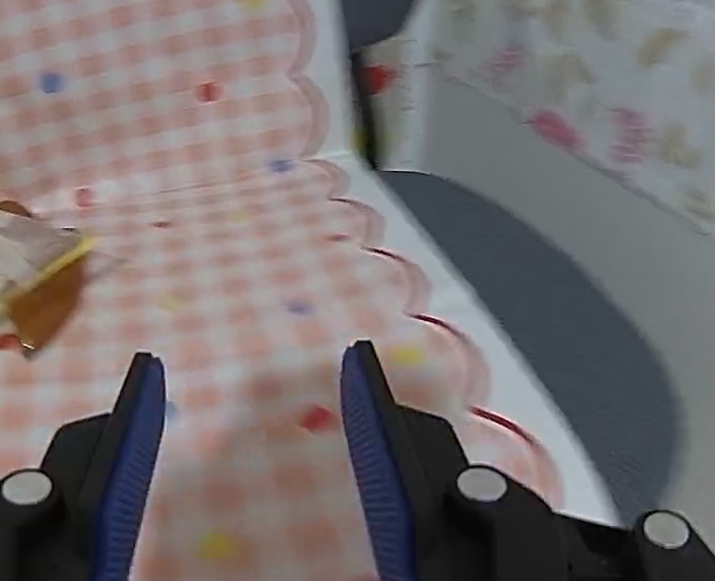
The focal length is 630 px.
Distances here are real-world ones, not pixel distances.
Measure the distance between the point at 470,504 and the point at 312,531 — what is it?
0.173 m

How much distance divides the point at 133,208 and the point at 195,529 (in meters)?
0.279

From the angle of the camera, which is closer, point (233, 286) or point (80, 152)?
point (233, 286)

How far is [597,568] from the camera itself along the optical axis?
0.248 feet

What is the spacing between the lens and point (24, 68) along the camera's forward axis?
0.383 meters

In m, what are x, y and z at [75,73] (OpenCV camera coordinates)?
(-0.200, -0.155, 0.399)

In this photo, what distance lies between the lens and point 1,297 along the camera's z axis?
302 mm

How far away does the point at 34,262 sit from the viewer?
1.050 feet

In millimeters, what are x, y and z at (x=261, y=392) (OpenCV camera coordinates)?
(-44, 48, 294)

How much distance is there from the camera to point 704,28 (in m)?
0.428

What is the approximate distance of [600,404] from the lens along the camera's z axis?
0.280 m

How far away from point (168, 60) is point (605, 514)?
398mm

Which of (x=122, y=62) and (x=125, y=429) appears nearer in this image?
(x=125, y=429)

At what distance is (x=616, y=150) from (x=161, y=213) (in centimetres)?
42.3

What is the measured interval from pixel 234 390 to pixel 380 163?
0.938ft

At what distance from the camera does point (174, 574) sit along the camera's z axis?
215 millimetres

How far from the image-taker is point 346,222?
41.6 cm

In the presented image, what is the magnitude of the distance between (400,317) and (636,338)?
129 mm

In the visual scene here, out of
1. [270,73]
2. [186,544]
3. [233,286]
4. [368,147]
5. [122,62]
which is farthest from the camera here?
[368,147]

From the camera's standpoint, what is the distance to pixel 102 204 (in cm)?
44.5

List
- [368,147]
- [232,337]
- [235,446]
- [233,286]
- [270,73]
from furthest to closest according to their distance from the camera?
[368,147]
[270,73]
[233,286]
[232,337]
[235,446]

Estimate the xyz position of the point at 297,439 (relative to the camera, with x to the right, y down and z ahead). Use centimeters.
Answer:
(-2.5, 6.5, 27.1)
